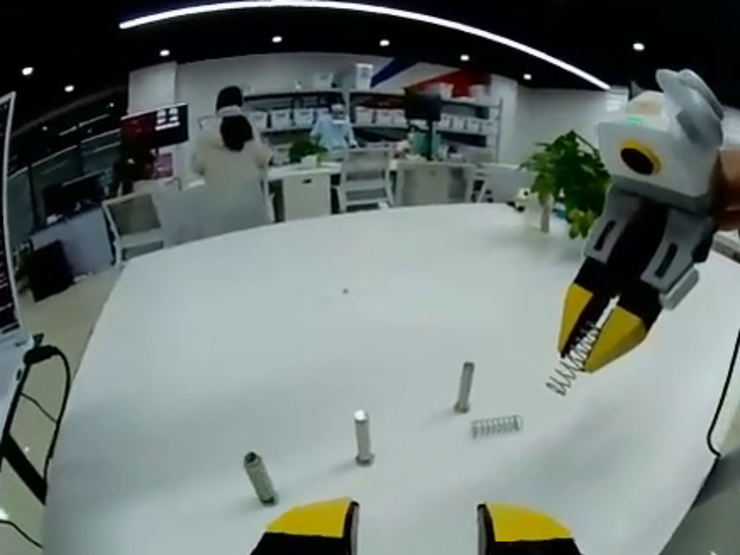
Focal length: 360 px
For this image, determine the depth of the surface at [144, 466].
27.5 centimeters
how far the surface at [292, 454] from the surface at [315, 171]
291.2 centimeters
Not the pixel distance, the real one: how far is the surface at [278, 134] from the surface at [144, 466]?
557.1 centimeters
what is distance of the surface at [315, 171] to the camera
297.6 centimeters
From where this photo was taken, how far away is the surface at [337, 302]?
59.1 centimeters
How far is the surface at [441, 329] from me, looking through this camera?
50.2 centimeters
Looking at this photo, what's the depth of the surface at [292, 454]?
30.0 centimeters
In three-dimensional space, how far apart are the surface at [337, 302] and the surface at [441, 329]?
18.2 centimeters
